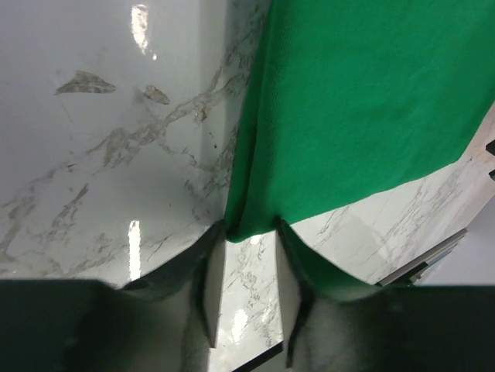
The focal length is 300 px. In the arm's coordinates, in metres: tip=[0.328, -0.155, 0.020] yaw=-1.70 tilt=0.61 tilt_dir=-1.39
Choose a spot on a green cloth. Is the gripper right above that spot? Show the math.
Green cloth: at (372, 93)
Spot straight below the gripper: (247, 224)
Error right in the image ~ 0.072 m
Error up in the image ~ 0.052 m
Image right, in the arm's axes = (cos(yaw), sin(yaw)) = (cos(-1.70), sin(-1.70)) = (-0.129, -0.992)
Image up, in the arm's axes = (-sin(yaw), cos(yaw)) = (0.992, -0.129)
Move = error right * image right + error up * image up = 0.072 * (-0.129, -0.992) + 0.052 * (0.992, -0.129) = (0.042, -0.078) m
Goal = tip + move = (0.328, -0.155) + (0.042, -0.078) = (0.370, -0.233) m
Distance to move = sqrt(0.042**2 + (-0.078)**2) = 0.089 m
Lined up (within 0.02 m)? 0.089 >= 0.02, so no
